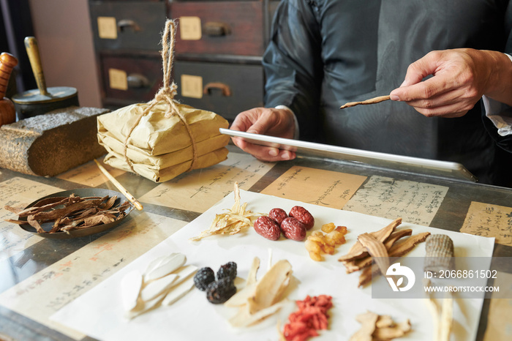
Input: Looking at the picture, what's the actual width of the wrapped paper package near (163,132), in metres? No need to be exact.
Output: 0.13 metres
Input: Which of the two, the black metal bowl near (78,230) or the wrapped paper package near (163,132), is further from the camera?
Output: the wrapped paper package
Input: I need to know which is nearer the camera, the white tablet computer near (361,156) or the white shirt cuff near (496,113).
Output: the white tablet computer
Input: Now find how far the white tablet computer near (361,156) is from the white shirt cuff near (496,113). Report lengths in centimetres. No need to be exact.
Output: 19 centimetres
